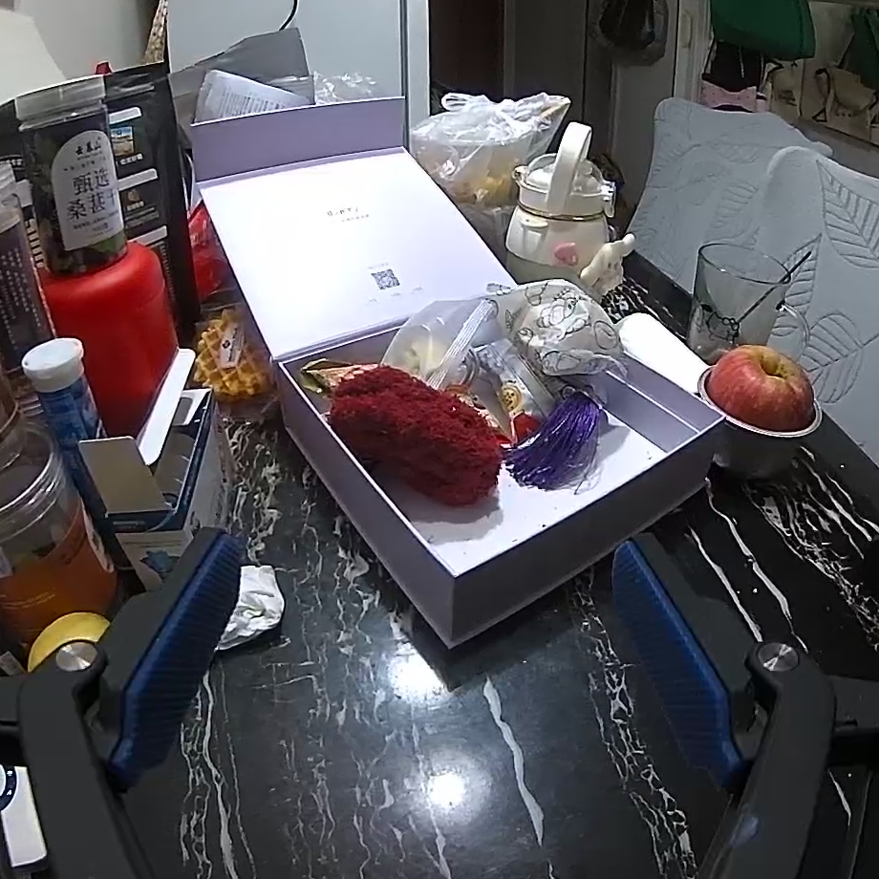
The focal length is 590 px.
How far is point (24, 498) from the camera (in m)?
0.223
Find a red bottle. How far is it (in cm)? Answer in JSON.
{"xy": [108, 326], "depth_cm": 31.6}
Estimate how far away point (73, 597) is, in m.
0.245
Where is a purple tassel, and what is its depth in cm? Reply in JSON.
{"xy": [561, 445], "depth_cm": 37.5}
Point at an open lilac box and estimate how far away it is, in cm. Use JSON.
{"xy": [575, 555], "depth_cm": 30.3}
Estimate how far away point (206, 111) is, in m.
0.611
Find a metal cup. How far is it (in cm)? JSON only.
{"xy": [758, 454], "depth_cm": 34.7}
